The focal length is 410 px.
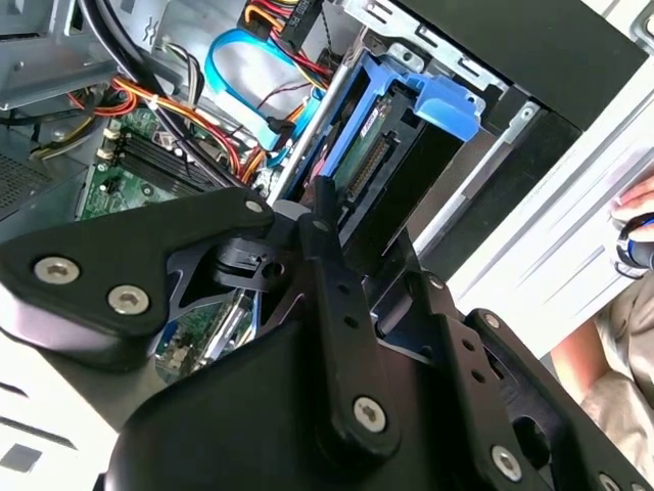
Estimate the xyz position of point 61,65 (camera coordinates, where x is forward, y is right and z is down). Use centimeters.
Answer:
(24.6, -16.3, -10.9)

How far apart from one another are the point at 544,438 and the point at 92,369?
98 millimetres

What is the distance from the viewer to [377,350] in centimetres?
7.9

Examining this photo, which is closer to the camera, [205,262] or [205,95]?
[205,262]

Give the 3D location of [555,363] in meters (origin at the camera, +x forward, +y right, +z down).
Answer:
(0.636, 0.363, 0.191)

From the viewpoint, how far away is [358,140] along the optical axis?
14.0 centimetres

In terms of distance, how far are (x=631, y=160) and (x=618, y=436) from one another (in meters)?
0.390

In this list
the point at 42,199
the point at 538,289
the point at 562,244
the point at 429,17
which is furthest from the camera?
the point at 538,289

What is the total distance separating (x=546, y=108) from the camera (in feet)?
0.569

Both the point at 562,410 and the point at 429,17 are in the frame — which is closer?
the point at 562,410

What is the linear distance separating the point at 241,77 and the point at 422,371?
311 mm

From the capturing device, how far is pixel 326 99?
7.87 inches

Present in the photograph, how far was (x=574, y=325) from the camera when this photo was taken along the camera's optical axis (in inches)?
17.44

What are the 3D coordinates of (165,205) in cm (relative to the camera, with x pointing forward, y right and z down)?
(9.4, -3.8, -0.9)

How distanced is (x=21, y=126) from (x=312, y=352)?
0.409 metres

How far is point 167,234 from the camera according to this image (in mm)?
86

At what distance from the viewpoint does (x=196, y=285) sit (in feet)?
0.339

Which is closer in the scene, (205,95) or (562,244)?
(205,95)

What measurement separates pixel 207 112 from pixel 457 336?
0.318 m

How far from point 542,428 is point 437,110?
0.276 ft

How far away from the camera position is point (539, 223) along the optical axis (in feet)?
1.273

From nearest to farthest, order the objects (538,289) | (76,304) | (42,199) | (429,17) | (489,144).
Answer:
(76,304) < (429,17) < (489,144) < (42,199) < (538,289)

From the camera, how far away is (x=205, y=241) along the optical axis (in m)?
0.093
